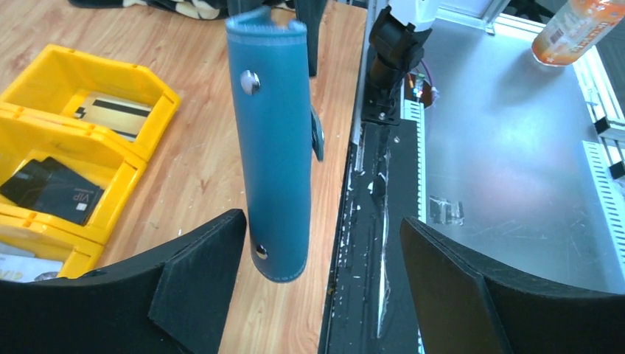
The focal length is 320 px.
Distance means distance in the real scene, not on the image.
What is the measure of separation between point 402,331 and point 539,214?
0.324 metres

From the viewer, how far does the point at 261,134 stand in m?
0.107

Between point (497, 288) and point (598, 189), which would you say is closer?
point (497, 288)

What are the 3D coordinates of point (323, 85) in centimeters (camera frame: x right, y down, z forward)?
(1.1, -17.6, 59.4)

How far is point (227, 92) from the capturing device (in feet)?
1.805

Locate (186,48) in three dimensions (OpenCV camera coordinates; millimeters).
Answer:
(-243, -243, 581)

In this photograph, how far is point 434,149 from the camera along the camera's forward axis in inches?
22.20

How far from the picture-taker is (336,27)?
2.213 feet

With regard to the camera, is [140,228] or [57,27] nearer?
[140,228]

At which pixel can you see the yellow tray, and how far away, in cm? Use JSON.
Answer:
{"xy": [88, 144], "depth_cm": 40.2}

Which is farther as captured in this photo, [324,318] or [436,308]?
[324,318]

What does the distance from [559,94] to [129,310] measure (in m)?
0.872

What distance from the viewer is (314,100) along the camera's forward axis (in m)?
0.573

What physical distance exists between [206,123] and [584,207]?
66.8cm

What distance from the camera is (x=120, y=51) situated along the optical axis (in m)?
0.553

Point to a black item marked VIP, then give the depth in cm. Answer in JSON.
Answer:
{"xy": [54, 191], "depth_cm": 41.6}

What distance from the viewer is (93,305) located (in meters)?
0.059

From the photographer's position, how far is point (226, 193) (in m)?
0.467

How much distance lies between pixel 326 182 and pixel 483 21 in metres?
0.612
